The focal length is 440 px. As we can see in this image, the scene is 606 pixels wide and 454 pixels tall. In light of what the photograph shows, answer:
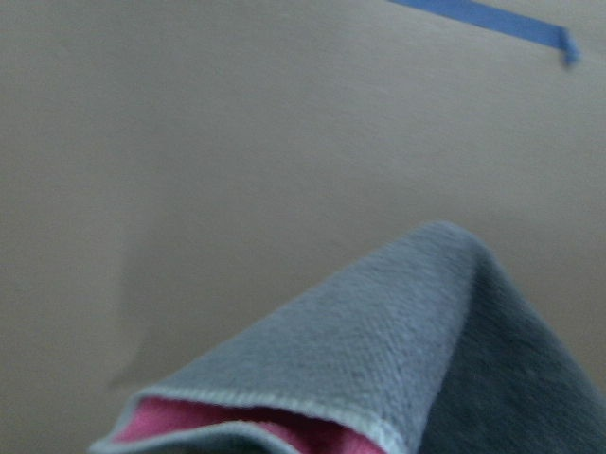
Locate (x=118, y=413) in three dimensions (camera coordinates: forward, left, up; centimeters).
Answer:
(18.3, 7.7, -7.9)

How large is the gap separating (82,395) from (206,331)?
5.8 centimetres

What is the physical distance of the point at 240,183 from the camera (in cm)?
18.6

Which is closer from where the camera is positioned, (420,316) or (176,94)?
(420,316)

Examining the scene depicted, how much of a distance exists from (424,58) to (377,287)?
0.115 m

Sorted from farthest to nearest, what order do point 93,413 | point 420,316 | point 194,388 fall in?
point 93,413 > point 420,316 > point 194,388

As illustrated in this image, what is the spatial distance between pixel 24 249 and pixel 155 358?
2.84 inches

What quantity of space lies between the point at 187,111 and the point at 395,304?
12.2 cm

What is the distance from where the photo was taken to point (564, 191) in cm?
18.8

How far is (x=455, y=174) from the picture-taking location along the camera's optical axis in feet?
0.614

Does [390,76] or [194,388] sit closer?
[194,388]

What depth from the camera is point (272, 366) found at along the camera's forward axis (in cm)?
10.0

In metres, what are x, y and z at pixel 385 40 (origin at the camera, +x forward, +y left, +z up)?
(0.188, -0.035, 0.080)

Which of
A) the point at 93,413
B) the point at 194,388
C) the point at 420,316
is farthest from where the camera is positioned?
the point at 93,413

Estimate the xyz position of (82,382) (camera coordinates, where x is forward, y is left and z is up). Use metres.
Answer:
(0.183, 0.093, -0.066)

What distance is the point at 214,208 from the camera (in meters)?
0.185

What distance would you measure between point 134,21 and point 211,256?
10.6 centimetres

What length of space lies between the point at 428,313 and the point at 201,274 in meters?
0.099

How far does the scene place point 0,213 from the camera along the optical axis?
0.603 ft

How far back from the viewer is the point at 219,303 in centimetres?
18.4

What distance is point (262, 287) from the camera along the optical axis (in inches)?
7.27

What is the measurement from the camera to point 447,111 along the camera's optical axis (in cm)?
18.8

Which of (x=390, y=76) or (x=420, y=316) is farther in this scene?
(x=390, y=76)
